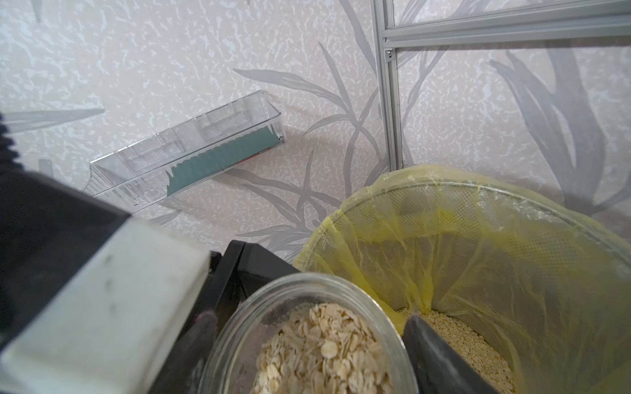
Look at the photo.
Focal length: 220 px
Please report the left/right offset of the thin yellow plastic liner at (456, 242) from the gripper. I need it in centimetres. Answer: 19.6 to the right
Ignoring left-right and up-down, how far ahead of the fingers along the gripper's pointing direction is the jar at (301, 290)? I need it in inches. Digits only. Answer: 0.6
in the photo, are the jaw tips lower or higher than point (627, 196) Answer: lower
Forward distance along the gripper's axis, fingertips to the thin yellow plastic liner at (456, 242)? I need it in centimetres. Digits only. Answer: 17.8
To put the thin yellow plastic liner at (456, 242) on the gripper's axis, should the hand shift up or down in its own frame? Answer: down
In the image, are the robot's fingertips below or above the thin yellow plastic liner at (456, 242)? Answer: below
